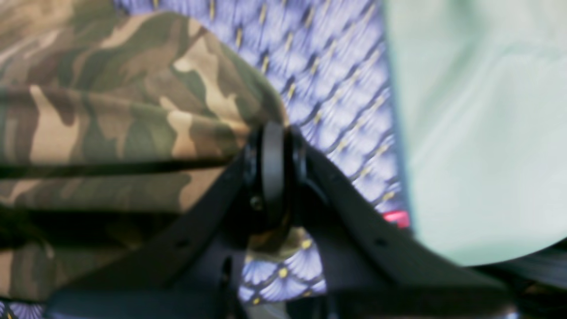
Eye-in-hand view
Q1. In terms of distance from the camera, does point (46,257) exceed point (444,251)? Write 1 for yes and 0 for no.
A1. 0

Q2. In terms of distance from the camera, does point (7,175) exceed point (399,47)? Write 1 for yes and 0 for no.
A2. 0

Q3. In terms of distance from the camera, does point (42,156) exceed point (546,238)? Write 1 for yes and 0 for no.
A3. 0

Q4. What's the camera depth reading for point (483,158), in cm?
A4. 23.7

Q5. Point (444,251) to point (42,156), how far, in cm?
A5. 29.8

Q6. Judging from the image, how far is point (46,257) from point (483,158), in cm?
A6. 34.8

